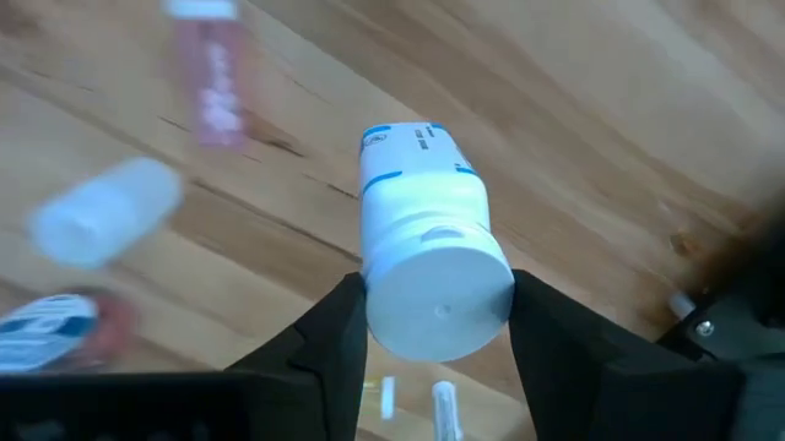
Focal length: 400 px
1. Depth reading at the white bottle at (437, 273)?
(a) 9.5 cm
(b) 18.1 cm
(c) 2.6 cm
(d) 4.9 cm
a
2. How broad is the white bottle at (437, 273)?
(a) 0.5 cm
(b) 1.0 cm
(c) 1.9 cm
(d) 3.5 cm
d
